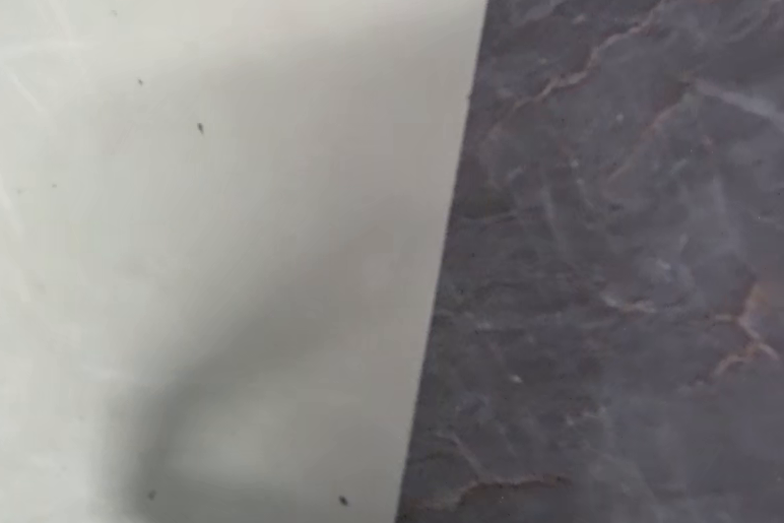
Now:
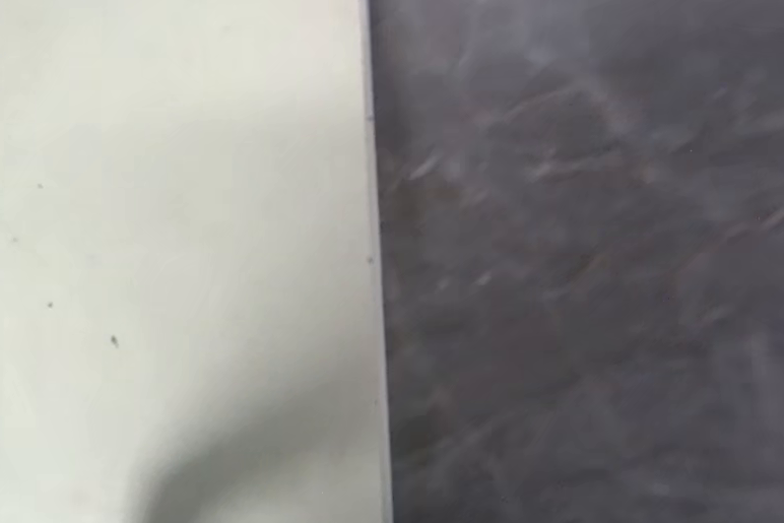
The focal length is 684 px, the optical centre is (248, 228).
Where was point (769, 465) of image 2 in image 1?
[564, 289]
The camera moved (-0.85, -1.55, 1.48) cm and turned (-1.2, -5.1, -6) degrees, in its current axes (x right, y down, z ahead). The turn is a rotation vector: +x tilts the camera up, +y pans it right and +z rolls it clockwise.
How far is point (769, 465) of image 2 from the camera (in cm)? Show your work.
In image 1: (564, 289)
Lens distortion: small, but non-square pixels can throw off triangulation
Depth by eye ≈ 8.5 cm
